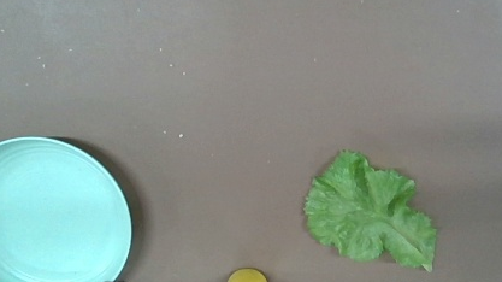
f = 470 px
the leaf at (359, 213)_width: 4in.
distance camera to the mint green plate at (37, 213): 21in.
sensor-to-leaf at (359, 213) distance: 21in.
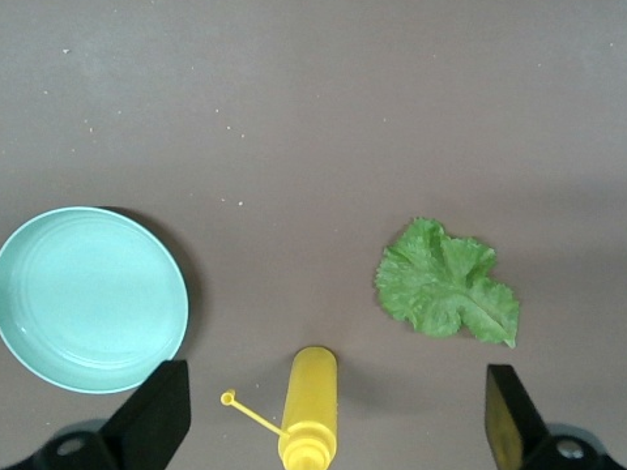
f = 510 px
distance camera to the mint green plate at (89, 303): 21in.
sensor-to-yellow squeeze bottle at (307, 434) distance: 16in.
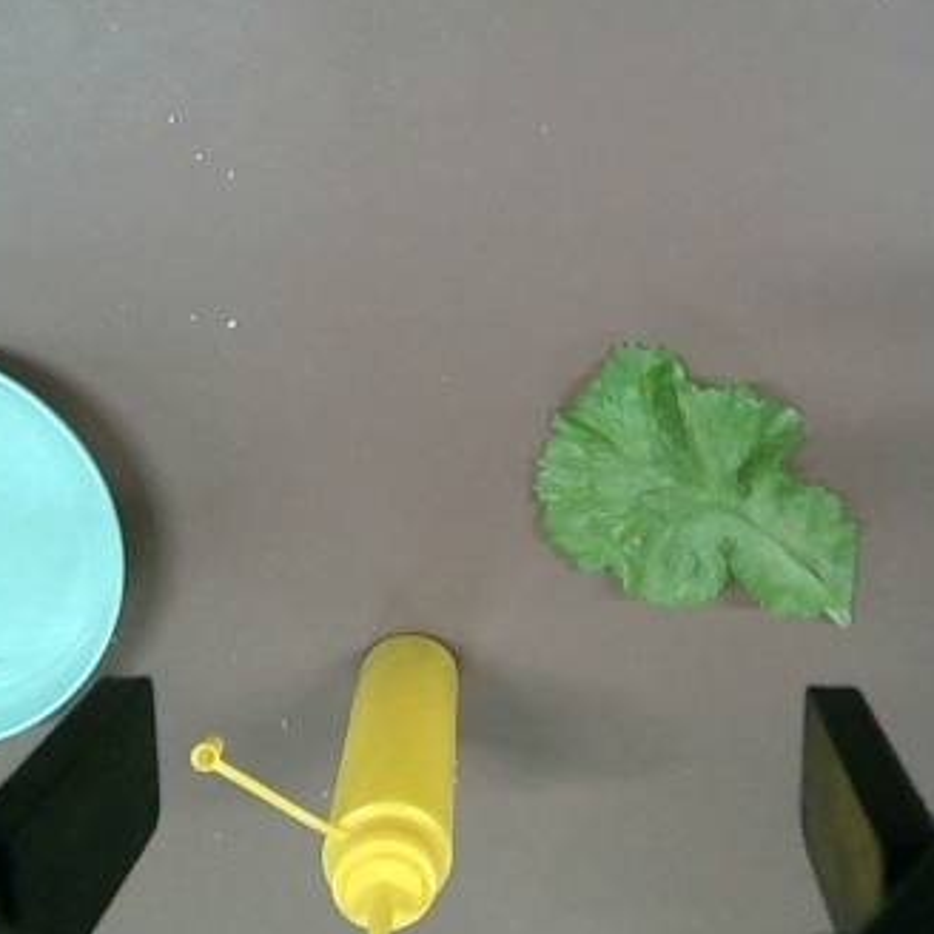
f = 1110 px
distance camera to the leaf at (664, 491): 20in.
sensor-to-yellow squeeze bottle at (388, 852) distance: 15in.
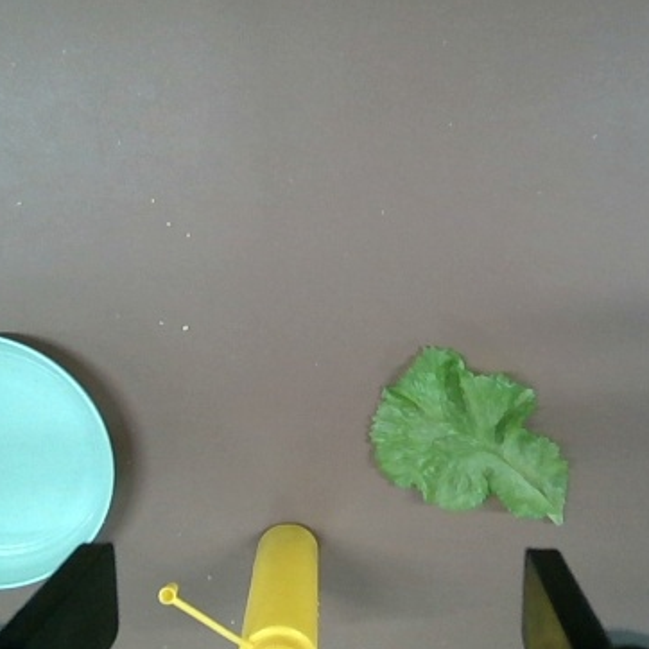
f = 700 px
distance camera to the leaf at (452, 441): 21in.
